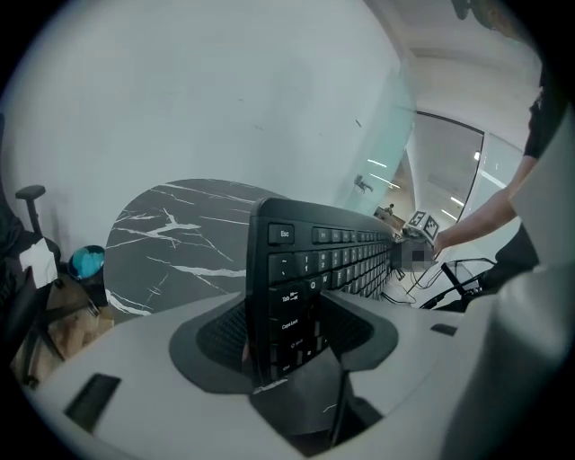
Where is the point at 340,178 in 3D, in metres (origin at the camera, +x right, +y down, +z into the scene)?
(0.440, -0.401, 1.002)

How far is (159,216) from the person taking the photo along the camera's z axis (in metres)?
0.20

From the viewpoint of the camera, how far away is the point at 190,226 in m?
0.21

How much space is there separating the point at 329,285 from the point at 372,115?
4.484 ft

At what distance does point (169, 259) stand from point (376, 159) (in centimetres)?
157.1

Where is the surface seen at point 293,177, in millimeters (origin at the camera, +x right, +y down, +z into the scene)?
(45, -308, 787)

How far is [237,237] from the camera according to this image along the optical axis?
0.811 ft

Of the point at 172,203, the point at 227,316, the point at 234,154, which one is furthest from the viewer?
the point at 234,154

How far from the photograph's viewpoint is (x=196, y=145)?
45.5cm

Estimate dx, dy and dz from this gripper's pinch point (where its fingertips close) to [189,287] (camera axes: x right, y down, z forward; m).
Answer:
(-0.116, 0.012, 0.015)

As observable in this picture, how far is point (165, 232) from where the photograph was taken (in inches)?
6.80

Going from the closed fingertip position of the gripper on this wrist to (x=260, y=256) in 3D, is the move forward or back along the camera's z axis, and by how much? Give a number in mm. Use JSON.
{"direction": "back", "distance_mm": 26}

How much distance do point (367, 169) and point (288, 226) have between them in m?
1.38

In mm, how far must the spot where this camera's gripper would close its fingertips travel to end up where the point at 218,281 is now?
100

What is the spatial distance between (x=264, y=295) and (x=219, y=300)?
36 millimetres

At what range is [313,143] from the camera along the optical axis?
2.375 feet

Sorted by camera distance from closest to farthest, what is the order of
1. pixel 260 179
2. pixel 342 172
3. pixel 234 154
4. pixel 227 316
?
pixel 227 316, pixel 234 154, pixel 260 179, pixel 342 172

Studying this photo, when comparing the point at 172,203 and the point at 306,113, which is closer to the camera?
the point at 172,203

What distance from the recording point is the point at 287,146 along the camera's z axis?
66.5 cm

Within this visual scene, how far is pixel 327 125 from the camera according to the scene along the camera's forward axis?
698mm

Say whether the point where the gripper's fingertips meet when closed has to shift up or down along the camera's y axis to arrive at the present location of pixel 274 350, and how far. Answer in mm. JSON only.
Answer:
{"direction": "down", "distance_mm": 42}

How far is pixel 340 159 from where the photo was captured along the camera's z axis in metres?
0.90

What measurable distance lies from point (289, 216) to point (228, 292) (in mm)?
119

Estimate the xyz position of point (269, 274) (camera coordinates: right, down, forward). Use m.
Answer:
(-0.011, 0.030, 0.086)

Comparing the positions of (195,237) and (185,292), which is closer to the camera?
(185,292)

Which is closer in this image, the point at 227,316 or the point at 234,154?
the point at 227,316

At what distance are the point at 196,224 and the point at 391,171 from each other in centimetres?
184.9
